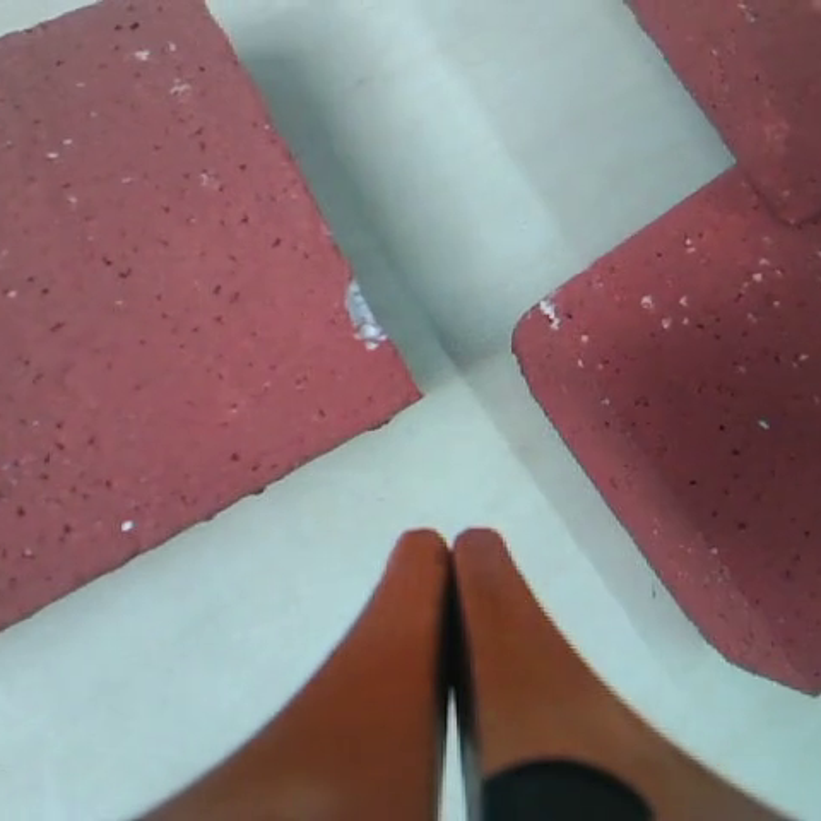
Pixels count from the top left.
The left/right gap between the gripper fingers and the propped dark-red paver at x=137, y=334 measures 68 millimetres left.
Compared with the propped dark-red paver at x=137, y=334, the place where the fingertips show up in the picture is lower.
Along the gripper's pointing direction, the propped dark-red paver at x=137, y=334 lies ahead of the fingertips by 76 millimetres.
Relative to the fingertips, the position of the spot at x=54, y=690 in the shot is lower.
